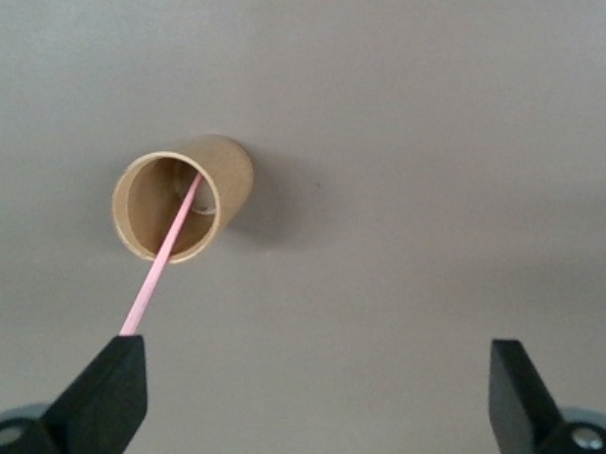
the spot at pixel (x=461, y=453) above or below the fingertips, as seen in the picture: Below.
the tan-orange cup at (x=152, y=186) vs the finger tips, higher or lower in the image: Higher.
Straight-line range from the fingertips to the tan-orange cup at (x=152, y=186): 34.7 cm.
